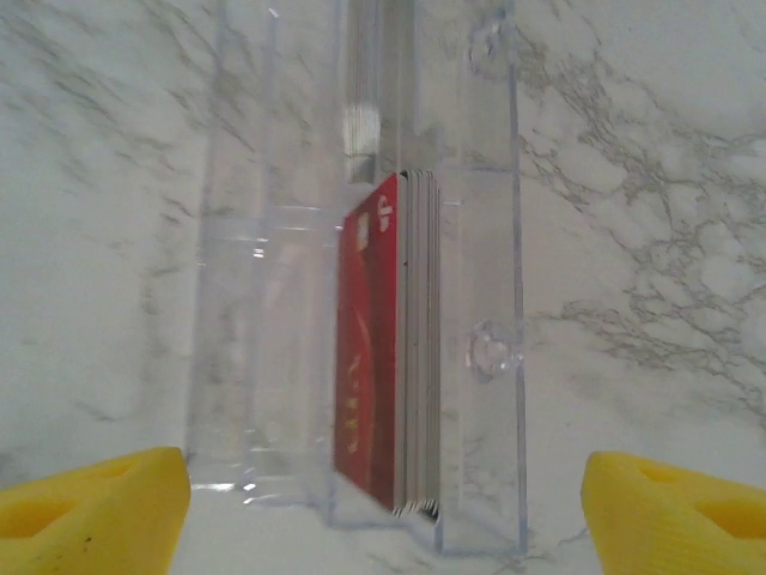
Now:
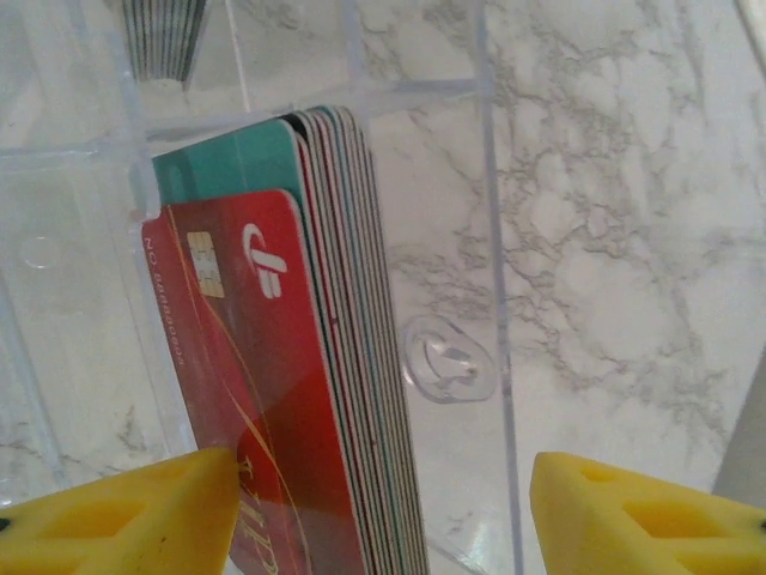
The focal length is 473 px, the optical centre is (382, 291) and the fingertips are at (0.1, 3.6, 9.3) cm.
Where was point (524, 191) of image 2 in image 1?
[689, 256]
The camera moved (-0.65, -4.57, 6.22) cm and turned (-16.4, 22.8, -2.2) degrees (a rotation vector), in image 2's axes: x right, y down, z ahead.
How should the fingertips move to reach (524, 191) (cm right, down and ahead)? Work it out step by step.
Match in image 1: (689, 256)
Lens distortion: small
Corrected for the turn = (689, 256) rotated by (16.4, -22.8, 2.2) degrees = (479, 136)
Shift in y = 136 − 191 = -55 px
Pixels from centre = 136 − 291 = -155 px
Depth = (focal length × move down − pixels from centre × move ahead) ÷ shift = (473 × (-4.57) − (-155) × 6.22) ÷ (-55) = (-2161.61 − (-964.1)) ÷ (-55) = -1197.51 ÷ (-55) = 21.8 cm
Right of the camera = (x − centre x) × depth ÷ focal length = (524 − 382) × 21.8 ÷ 473 = 6.5 cm
Down from the camera = (y − centre y) × depth ÷ focal length = (191 − 291) × 21.8 ÷ 473 = -4.6 cm
Offset = (right, down, depth) − fingertips = (6.5, -4.6, 21.8) − (0.1, 3.6, 9.3) = (6.4, -8.2, 12.5) cm
Would closing now pinch that exact spot? no
